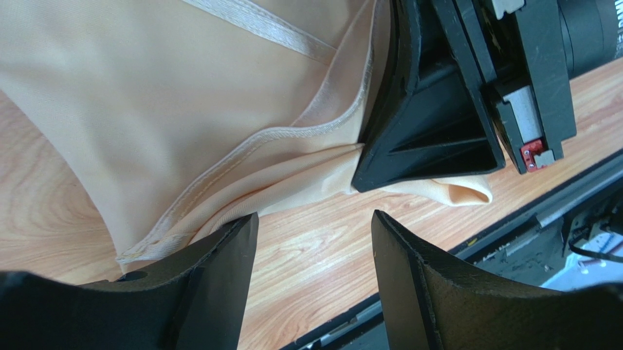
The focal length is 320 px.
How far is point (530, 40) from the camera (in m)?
0.092
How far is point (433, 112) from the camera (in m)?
0.141
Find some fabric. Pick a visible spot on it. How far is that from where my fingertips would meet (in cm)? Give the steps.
Where the fingertips would meet: pixel (314, 218), depth ≈ 14.9 cm
Fabric: pixel (195, 98), depth ≈ 14.3 cm
Ahead = object depth − fingertip depth = 14.3 − 14.9 = -0.6 cm
Right of the fingertips ≈ -5.4 cm
Down from the fingertips ≈ -5.5 cm
Distance = √(ahead² + right² + down²) = √((-0.6)² + (-5.4)² + (-5.5)²) = 7.7 cm
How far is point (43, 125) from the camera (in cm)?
12.4
